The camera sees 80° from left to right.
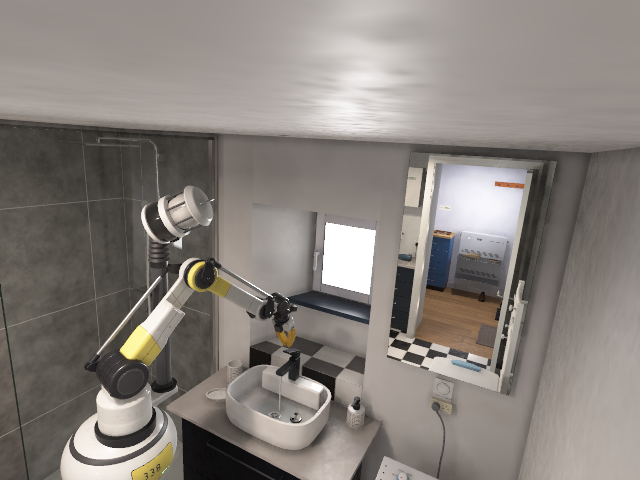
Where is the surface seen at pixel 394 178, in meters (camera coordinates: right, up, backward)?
(0.309, 0.255, -1.577)

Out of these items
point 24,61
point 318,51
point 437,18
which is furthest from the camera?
point 24,61

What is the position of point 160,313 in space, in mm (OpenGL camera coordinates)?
(-509, -235, -1215)

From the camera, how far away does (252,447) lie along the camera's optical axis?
1612mm

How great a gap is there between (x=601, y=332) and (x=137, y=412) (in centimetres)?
122.9

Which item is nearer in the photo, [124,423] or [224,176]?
[124,423]

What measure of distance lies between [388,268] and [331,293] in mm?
674

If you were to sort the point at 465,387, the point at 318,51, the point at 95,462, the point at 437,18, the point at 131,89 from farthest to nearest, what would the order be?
the point at 465,387 → the point at 95,462 → the point at 131,89 → the point at 318,51 → the point at 437,18

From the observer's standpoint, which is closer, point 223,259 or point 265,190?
point 265,190

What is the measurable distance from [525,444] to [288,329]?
3.478 ft

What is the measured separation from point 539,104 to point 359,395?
1810 mm

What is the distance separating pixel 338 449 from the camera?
1.630m

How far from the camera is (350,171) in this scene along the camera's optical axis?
1.664 meters

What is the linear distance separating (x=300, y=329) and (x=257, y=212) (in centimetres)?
76.3

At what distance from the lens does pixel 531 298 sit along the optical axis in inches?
55.72

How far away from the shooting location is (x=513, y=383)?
4.926 ft

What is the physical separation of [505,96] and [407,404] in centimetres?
175.4

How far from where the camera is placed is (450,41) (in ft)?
0.405

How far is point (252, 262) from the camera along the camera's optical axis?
2.030 m

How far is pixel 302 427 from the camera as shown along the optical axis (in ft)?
5.148

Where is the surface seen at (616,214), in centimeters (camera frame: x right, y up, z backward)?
(61.4, 5.3, -78.8)

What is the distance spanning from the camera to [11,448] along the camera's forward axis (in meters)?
2.072
